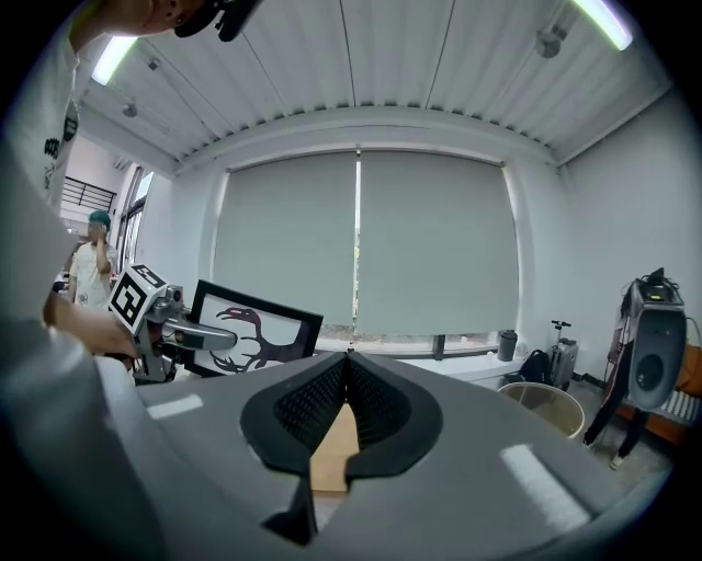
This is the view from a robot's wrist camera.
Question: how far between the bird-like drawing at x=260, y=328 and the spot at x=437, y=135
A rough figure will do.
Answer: 2.1 metres

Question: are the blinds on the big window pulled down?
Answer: yes, both blinds are pulled down almost all the way.

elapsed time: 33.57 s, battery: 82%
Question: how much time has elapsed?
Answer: 33.57 s

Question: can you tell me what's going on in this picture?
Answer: a fisheye view from a gripper over a grey table in a white room, with someone on the left holding another gripper with a marker cube near a framed picture.

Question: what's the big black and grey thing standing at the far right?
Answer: a speaker on a stand

